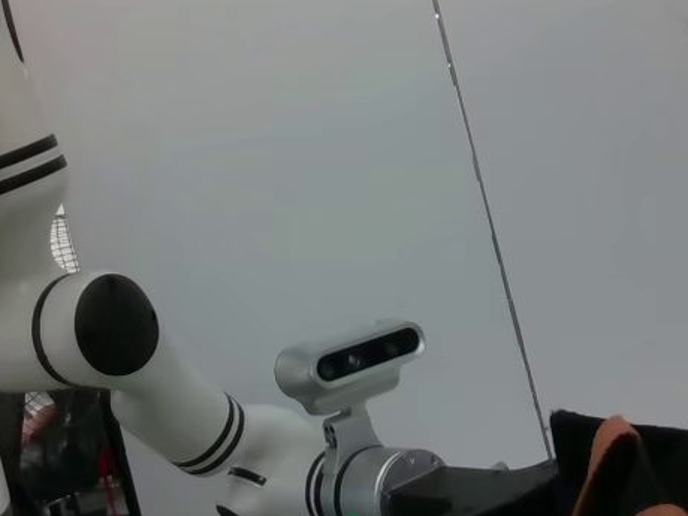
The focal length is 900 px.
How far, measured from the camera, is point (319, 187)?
0.879 meters

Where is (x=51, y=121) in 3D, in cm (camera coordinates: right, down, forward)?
(-27.8, -13.0, 87.9)

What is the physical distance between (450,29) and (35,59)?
0.396m

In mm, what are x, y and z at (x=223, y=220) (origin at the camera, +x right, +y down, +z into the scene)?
(-117, -36, 883)

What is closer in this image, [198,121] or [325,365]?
[325,365]

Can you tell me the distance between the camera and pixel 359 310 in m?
0.889

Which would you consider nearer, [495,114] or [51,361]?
[51,361]

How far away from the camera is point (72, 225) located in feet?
2.910

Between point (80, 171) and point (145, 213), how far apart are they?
73mm

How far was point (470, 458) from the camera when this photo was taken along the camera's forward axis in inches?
35.44

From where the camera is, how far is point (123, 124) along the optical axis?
87.8 centimetres

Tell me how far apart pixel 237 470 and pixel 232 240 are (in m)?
0.299

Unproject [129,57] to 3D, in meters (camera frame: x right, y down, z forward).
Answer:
(-0.204, -0.192, 0.873)

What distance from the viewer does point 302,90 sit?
0.872 m

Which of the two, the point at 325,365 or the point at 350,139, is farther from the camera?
the point at 350,139

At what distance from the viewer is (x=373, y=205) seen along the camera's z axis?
0.880 meters

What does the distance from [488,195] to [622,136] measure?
0.141 m

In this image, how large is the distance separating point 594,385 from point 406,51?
0.378 m

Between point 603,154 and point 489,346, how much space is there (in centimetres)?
21.7

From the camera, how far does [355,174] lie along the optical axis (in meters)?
0.878

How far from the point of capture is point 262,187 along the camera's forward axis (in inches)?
34.65
